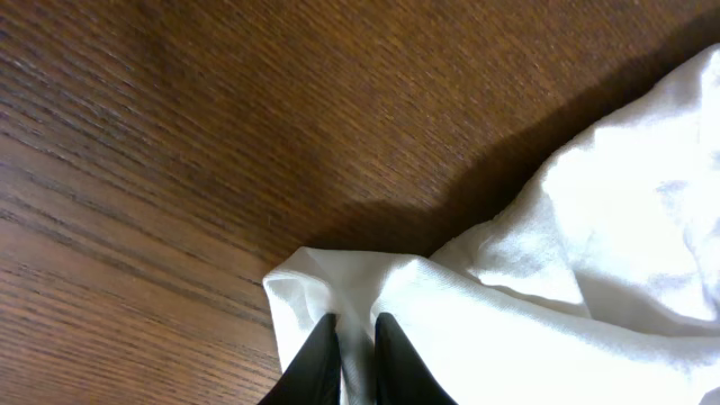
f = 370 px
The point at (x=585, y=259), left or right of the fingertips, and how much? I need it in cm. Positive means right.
8.1
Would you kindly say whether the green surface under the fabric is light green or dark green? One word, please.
Brown
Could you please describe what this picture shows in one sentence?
A gripper with black fingers is over a crumpled white cloth lying on a brown wood-grain surface.
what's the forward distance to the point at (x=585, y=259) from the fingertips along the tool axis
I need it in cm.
3.8
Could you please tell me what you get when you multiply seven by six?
Forty-two
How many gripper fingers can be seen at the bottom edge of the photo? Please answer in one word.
Two
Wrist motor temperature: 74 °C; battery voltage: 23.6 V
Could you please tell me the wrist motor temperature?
74 °C
